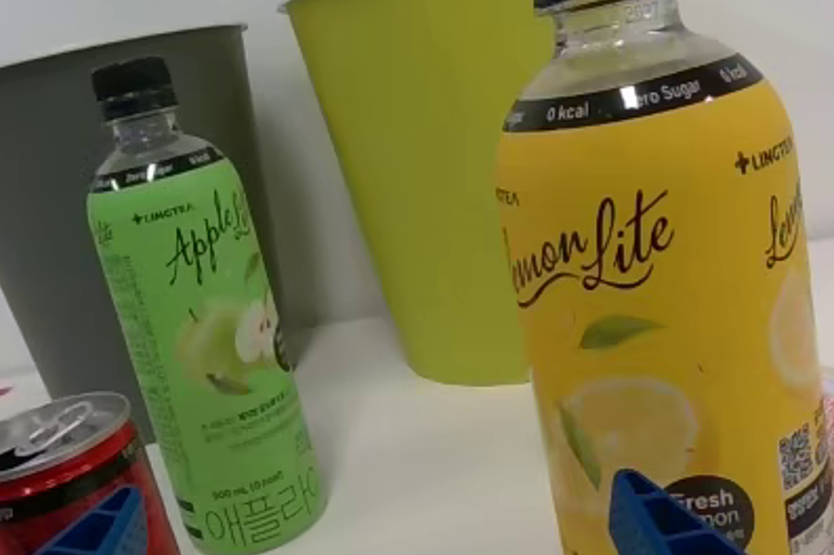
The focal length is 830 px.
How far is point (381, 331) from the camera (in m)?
0.600
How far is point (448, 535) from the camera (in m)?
0.330
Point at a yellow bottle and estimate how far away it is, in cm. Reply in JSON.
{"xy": [664, 303], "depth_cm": 15.8}
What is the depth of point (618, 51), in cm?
16.3
